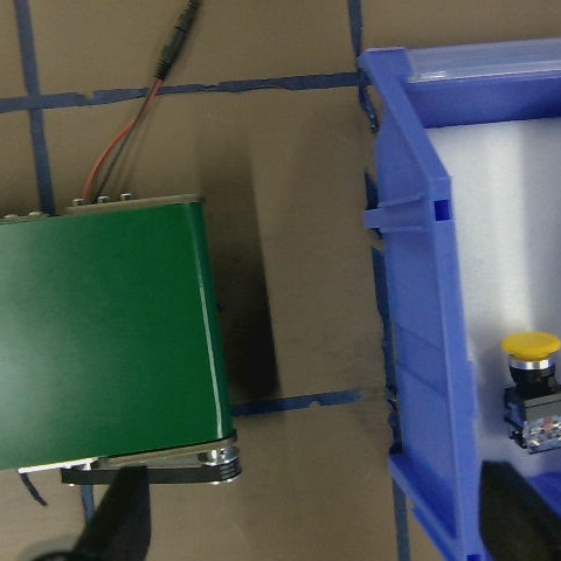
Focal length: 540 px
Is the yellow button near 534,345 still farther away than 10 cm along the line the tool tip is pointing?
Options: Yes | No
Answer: Yes
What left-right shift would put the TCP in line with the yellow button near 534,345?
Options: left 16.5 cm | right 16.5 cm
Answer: right 16.5 cm
